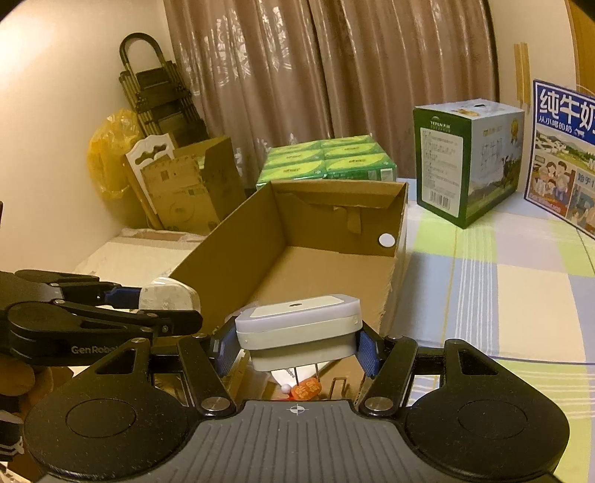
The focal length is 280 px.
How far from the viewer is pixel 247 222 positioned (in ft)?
1.27

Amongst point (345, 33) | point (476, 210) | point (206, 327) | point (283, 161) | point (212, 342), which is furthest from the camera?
point (345, 33)

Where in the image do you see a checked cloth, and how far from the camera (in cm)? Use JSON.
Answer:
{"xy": [502, 290], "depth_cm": 31.8}

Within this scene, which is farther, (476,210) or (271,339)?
(476,210)

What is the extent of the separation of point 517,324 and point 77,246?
70.05 inches

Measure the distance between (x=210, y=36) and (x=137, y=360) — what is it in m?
1.89

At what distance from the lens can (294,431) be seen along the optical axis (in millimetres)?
49

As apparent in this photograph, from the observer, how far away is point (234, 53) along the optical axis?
1.29m

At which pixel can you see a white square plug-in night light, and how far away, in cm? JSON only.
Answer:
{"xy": [299, 331], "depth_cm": 11.2}

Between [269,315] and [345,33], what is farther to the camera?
[345,33]

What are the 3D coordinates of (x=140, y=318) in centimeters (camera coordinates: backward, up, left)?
(-14.7, -3.8, 9.6)

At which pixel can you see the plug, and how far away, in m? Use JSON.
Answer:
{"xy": [169, 295], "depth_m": 0.200}

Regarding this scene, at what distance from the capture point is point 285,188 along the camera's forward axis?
1.382ft

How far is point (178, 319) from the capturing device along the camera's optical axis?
182mm

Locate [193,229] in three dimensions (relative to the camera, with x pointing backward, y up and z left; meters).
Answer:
(-1.252, 0.130, 0.492)

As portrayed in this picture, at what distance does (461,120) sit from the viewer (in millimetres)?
338

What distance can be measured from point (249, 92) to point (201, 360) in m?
1.71

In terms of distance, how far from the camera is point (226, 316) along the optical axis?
36.0 centimetres

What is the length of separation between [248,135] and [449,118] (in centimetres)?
150.7

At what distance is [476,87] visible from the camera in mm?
962
